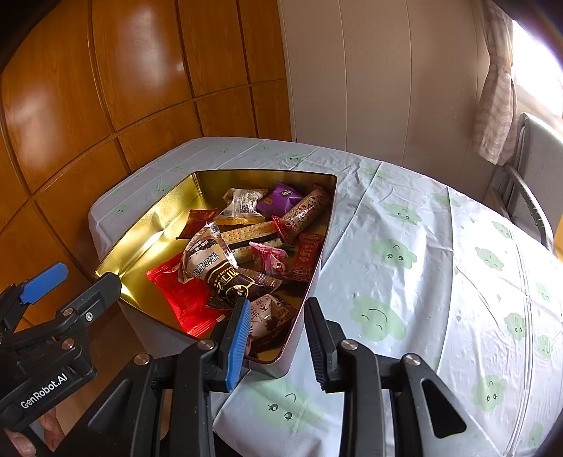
> How far into the scene is the spot at (210, 225), counting from the camera, in centimetres?
Around 25.5 centimeters.
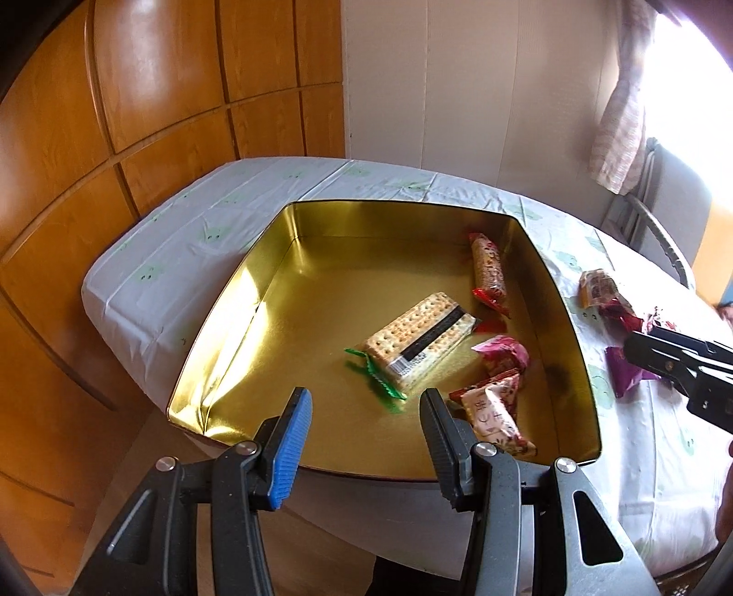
> How far into the scene is the spot at (459, 531), counting from the camera, in centimetres?
Around 13.4 centimeters.
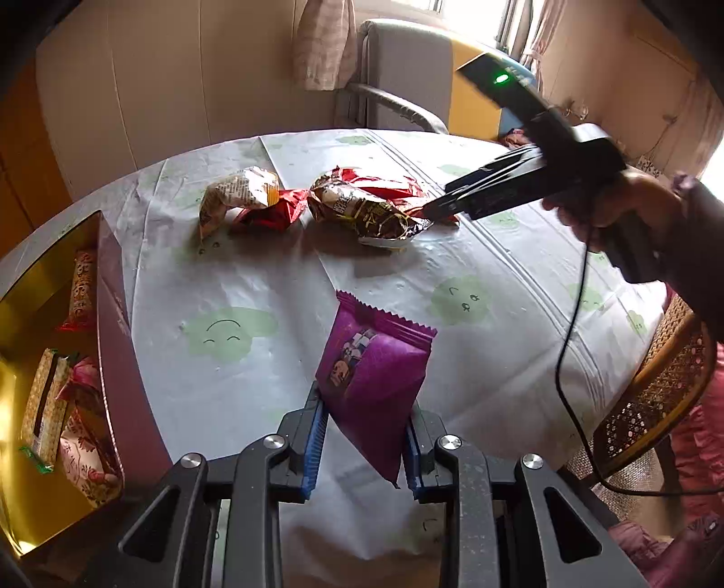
> How far into the scene is the spot at (535, 413), counting from the camera, in centimetres?
Around 16.2 centimeters.
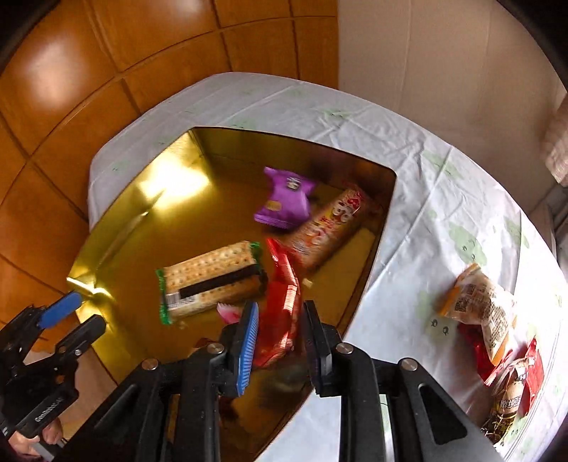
> How far into the scene is the spot at (206, 322), counting from the camera, in centimetres?
Around 17.7 centimeters.
